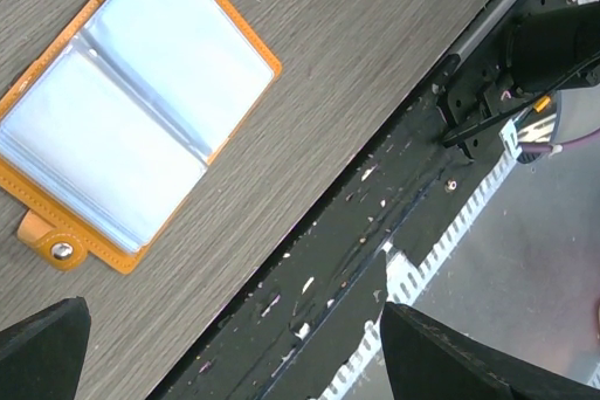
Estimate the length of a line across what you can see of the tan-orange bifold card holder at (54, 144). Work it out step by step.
Physical size: about 17.2 cm
Opposite edges: (20, 238), (226, 0)
Apparent size = sqrt((226 - 20)^2 + (238 - 0)^2) = 315 px
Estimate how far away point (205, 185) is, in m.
0.30
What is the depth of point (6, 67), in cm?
23.7
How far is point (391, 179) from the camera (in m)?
0.39
